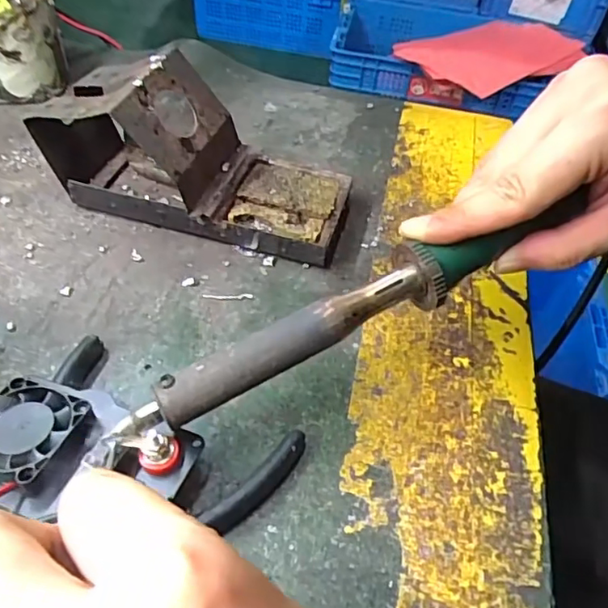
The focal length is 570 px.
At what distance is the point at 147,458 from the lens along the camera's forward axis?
0.223m

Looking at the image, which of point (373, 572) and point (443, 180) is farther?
point (443, 180)

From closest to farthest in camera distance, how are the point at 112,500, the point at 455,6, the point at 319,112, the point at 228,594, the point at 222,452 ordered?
1. the point at 228,594
2. the point at 112,500
3. the point at 222,452
4. the point at 319,112
5. the point at 455,6

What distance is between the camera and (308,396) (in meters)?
0.278

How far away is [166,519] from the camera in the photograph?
0.125 meters

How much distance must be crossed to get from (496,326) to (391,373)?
7.0 centimetres

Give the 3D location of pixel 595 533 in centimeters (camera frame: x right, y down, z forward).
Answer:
(18.7, 14.7, 36.8)

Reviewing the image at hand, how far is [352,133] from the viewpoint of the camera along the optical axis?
1.442ft

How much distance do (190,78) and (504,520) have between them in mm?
277

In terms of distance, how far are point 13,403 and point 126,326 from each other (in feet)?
0.240

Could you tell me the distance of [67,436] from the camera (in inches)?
8.81

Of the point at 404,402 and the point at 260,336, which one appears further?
the point at 404,402

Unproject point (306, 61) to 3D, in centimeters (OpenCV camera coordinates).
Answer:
(1.0, -89.1, 211.0)

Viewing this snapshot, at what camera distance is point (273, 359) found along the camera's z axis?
0.229 meters

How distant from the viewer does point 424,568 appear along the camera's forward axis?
22.7 cm

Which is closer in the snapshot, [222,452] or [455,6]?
[222,452]

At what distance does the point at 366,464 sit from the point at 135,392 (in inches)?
4.43

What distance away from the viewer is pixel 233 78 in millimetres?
471

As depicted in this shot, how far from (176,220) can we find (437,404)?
18.2 centimetres

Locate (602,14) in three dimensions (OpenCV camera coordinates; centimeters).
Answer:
(83.7, -81.0, 160.7)

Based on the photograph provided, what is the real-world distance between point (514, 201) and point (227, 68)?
32.0cm

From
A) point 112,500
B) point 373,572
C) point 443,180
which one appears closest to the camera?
point 112,500

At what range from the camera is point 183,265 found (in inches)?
12.88
